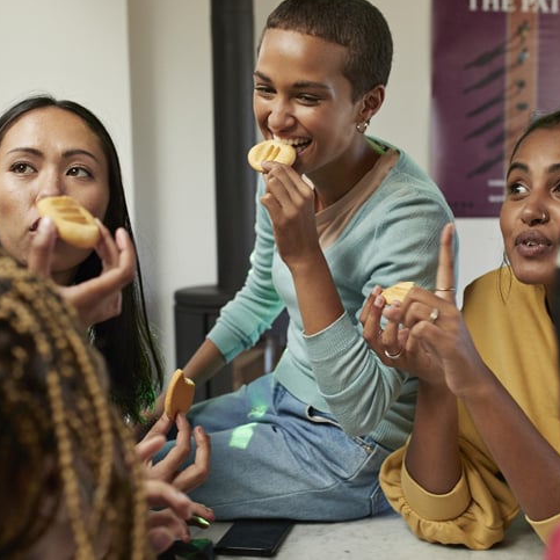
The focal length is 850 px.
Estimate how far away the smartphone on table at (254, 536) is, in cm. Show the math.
Edge pixels: (214, 551), (294, 524)
Actual size ≈ 12.4 cm
Apparent size = √((294 − 214)² + (551 − 524)²) = 84 px
Depth = focal length × actual size ÷ apparent size = 850 × 12.4 ÷ 84 = 125.5 cm
